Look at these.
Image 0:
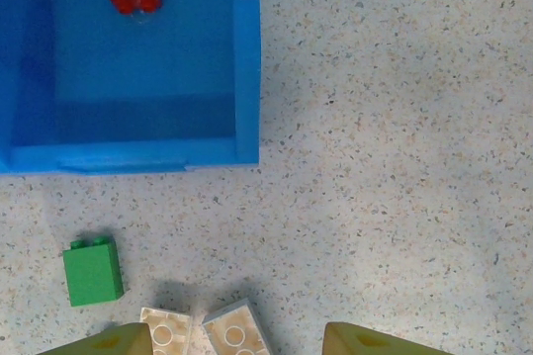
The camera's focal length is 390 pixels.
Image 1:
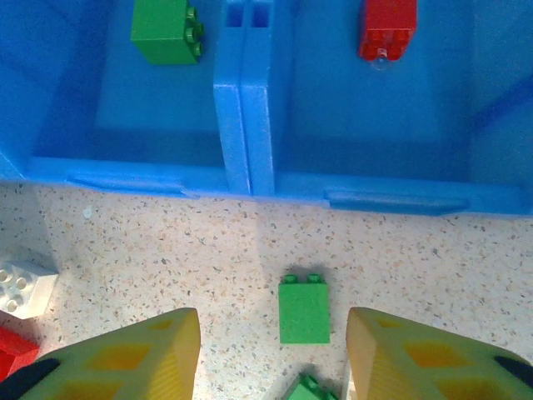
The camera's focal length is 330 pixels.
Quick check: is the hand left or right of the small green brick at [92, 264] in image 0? Right.
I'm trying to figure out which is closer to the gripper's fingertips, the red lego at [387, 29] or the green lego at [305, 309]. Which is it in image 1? The green lego.
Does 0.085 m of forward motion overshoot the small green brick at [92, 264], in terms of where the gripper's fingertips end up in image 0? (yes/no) No.
